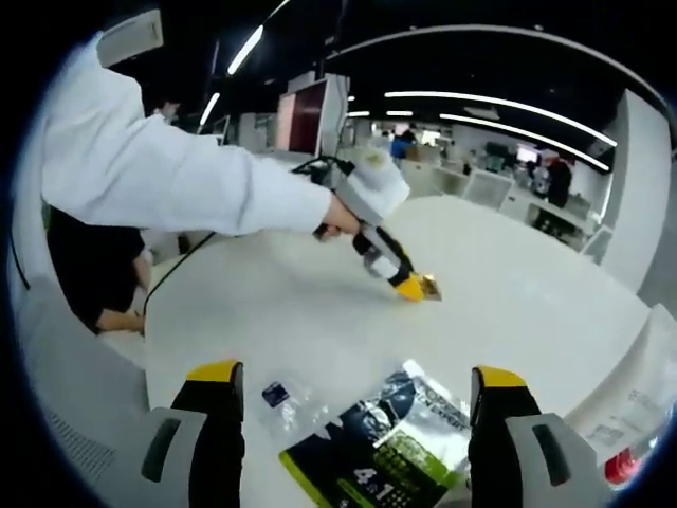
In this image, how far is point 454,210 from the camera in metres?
0.75

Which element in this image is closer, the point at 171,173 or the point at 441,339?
the point at 171,173

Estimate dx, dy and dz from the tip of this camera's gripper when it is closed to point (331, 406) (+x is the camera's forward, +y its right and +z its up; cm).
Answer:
(4.4, -3.0, -7.4)

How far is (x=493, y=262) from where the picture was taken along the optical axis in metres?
0.42

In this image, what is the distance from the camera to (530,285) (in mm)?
355

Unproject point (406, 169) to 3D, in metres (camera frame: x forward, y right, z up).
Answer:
(2.457, 0.649, 1.122)

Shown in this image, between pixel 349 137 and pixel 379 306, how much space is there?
4082 millimetres

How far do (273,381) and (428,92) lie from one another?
16.658 ft

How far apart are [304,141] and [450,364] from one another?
0.63 metres

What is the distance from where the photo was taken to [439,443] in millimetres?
133

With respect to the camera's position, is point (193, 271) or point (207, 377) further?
point (193, 271)

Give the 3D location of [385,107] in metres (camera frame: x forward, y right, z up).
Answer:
(3.921, 0.712, 3.361)

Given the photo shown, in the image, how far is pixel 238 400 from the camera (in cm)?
7.4

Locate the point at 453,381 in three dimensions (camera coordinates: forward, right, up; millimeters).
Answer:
(195, 106, -124)

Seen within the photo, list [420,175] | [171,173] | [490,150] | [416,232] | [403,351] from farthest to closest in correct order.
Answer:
[490,150], [420,175], [416,232], [403,351], [171,173]

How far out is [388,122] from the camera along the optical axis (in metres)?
4.05

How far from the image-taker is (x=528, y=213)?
1672 millimetres

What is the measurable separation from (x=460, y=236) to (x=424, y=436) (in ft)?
1.65

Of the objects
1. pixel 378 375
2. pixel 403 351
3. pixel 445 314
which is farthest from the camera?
pixel 445 314

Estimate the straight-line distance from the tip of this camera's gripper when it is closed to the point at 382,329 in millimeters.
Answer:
137

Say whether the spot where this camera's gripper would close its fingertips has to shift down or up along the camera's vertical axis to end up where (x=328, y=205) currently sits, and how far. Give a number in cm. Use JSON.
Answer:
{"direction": "up", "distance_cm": 12.1}

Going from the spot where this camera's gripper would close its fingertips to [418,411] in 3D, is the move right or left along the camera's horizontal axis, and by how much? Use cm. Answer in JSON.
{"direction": "right", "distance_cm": 4.8}

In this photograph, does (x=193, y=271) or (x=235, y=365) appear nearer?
(x=235, y=365)

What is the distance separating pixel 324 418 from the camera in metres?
0.16

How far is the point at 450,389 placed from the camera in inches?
7.32

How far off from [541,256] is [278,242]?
706mm

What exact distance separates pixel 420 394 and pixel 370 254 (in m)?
0.17
